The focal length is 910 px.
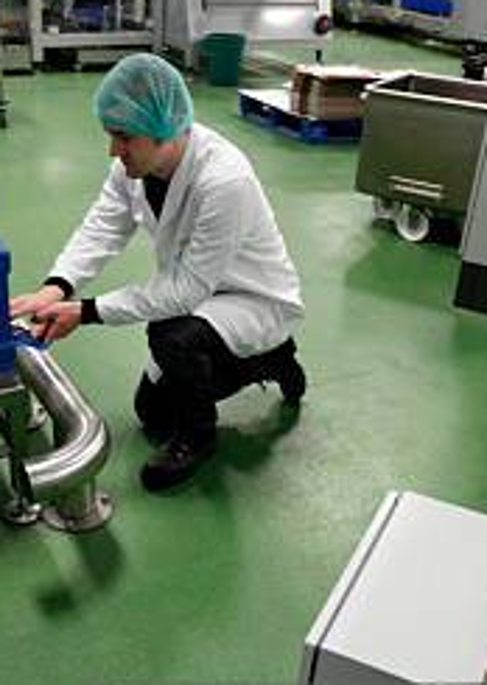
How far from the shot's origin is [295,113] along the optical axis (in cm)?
622

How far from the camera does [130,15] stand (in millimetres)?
8480

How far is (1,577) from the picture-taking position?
2133mm

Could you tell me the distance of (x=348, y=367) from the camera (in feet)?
11.1

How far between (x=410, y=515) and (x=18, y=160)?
4427 millimetres

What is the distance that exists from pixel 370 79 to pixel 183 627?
15.3 ft

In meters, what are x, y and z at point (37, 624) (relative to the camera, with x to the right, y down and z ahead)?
(-0.47, 0.65, 1.99)

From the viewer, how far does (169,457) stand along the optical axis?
102 inches

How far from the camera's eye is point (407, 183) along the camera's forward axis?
4.57 meters

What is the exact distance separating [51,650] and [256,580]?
1.81 feet

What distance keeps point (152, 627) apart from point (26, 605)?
0.31 meters

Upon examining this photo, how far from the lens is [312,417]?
3009 millimetres

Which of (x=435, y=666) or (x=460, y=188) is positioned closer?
(x=435, y=666)

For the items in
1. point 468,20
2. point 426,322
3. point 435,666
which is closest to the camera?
point 435,666

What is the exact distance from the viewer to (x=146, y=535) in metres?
2.35

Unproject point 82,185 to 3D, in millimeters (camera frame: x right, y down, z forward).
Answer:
(-891, -835, 5114)

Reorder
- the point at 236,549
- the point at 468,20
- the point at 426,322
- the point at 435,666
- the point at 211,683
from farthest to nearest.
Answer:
the point at 468,20 → the point at 426,322 → the point at 236,549 → the point at 211,683 → the point at 435,666

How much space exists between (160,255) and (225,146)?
360mm

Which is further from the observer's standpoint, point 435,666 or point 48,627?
point 48,627

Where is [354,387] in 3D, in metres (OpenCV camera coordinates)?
(0.38, 0.17, 3.23)

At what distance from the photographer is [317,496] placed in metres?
2.58

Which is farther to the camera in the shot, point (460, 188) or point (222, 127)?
point (222, 127)

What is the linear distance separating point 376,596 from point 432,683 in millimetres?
177
